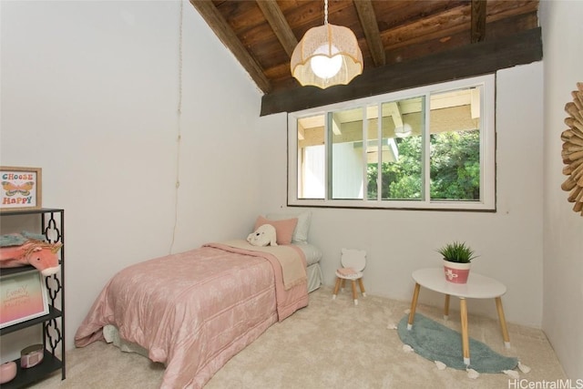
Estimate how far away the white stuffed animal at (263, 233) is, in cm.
300.6
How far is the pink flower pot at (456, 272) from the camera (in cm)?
194.2
